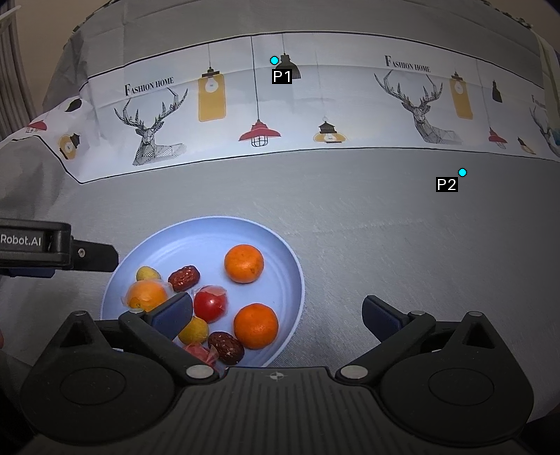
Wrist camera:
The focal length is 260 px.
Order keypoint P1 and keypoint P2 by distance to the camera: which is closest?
keypoint P2

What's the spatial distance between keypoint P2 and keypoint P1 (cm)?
about 44.4 centimeters

